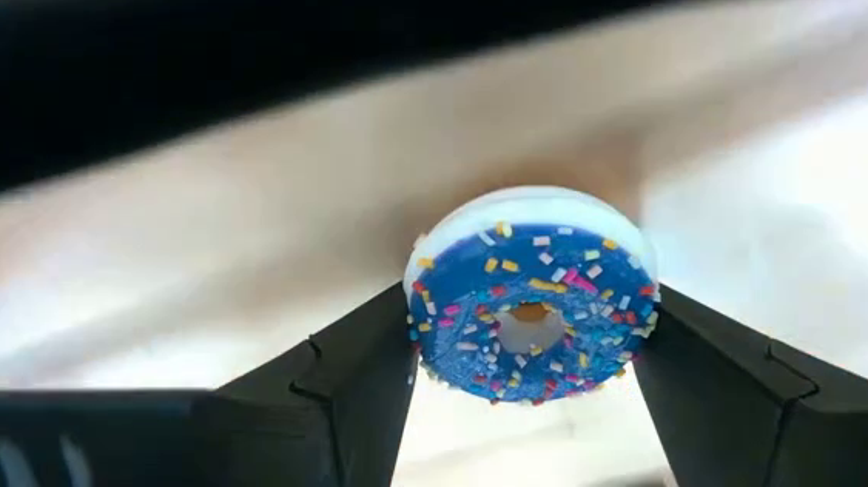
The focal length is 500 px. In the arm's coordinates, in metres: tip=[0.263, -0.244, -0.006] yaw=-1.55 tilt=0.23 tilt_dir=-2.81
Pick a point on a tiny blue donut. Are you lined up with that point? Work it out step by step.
Tiny blue donut: pixel (531, 285)
Going straight down, the gripper lands at: (527, 301)
Error right in the picture ≈ -0.003 m
Error up in the picture ≈ 0.019 m
Picture right, in the arm's axes = (cos(yaw), sin(yaw)) = (cos(-1.55), sin(-1.55)) = (0.021, -1.000)
Picture up, in the arm's axes = (-sin(yaw), cos(yaw)) = (1.000, 0.021)
Move = error right * picture right + error up * picture up = -0.003 * (0.021, -1.000) + 0.019 * (1.000, 0.021) = (0.019, 0.003) m
New position = tip + move = (0.263, -0.244) + (0.019, 0.003) = (0.282, -0.241) m
Distance to move = sqrt(0.019^2 + 0.003^2) = 0.019 m
Lined up (within 0.02 m)? 0.019 < 0.02, so yes
